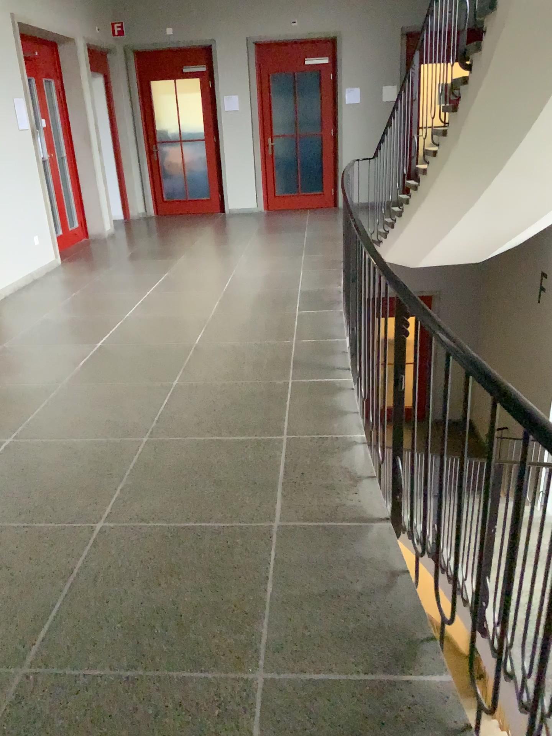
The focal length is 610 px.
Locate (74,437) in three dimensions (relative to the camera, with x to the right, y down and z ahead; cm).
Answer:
(-99, 38, 303)

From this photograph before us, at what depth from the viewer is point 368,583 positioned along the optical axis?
79.2 inches

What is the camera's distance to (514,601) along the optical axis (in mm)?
2066

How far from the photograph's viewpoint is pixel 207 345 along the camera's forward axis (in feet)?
13.6

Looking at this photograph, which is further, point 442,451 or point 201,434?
point 201,434

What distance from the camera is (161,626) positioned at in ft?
6.14

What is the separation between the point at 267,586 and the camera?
2020 millimetres

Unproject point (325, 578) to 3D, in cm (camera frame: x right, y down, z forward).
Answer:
(17, 73, 205)

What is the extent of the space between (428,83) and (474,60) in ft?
3.98

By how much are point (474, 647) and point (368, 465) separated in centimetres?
116

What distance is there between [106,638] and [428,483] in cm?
109

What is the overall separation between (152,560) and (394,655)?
2.91ft

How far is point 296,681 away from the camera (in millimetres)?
1673

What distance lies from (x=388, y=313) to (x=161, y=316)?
8.98 feet

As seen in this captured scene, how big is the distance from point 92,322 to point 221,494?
103 inches

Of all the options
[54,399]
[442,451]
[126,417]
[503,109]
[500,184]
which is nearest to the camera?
[442,451]

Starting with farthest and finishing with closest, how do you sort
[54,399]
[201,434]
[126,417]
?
1. [54,399]
2. [126,417]
3. [201,434]

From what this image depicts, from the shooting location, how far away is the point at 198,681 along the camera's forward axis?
1.69 m

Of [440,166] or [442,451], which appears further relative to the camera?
[440,166]

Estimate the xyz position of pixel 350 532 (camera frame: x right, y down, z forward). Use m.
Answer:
(0.28, 0.64, 2.26)

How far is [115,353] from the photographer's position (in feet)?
13.4

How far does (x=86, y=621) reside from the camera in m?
1.90

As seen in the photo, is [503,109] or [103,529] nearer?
[103,529]
